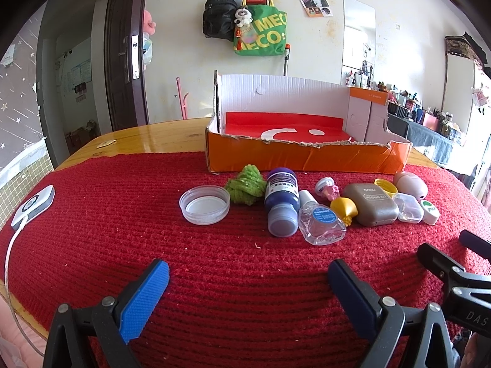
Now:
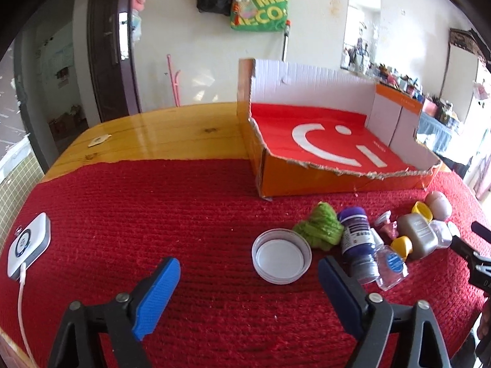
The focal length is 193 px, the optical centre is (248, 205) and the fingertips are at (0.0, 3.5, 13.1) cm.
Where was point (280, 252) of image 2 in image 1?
[208, 203]
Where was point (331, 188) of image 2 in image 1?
[274, 163]
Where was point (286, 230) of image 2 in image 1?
[215, 187]
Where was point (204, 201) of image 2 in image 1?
[167, 176]
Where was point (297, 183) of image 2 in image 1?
[238, 157]
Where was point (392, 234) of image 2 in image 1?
[331, 197]
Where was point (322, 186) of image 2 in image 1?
[262, 160]
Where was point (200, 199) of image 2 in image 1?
[165, 174]
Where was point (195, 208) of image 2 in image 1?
[159, 179]
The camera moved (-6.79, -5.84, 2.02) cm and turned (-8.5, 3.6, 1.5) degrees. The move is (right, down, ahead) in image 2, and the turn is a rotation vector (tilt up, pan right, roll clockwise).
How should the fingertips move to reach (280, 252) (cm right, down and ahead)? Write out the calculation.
In image 1: (208, 203)
Lens distortion: small
With the camera's turn undone = (208, 203) rotated by (8.5, -3.6, -1.5) degrees = (194, 175)
Parallax in x = 194 - 280 = -86 px
Pixels from centre = 194 - 248 = -54 px
Depth = (focal length * move right - pixels from centre * move ahead) / parallax = (193 * (-6.79) - (-54) * 2.02) / (-86) = (-1310.47 - (-109.08)) / (-86) = -1201.39 / (-86) = 14.0 cm
Right of the camera = (x - centre x) * depth / focal length = (280 - 248) * 14.0 / 193 = 2.3 cm
Down from the camera = (y - centre y) * depth / focal length = (252 - 205) * 14.0 / 193 = 3.4 cm
From the fingertips = (right, down, depth) - fingertips = (2.3, 3.4, 14.0) - (0.0, 3.5, 13.1) = (2.3, -0.1, 0.9) cm
Would closing now pinch that exact spot? maybe
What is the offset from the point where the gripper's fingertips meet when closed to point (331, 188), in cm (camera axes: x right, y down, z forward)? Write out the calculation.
In image 1: (274, 163)
Lens distortion: too large to triangulate
Depth ~ 17.5 cm
Right of the camera ~ 8.2 cm
Down from the camera ~ -1.7 cm
From the fingertips = (right, down, depth) - fingertips = (8.2, -1.7, 17.5) - (0.0, 3.5, 13.1) = (8.2, -5.2, 4.4) cm
Would closing now pinch that exact spot? no
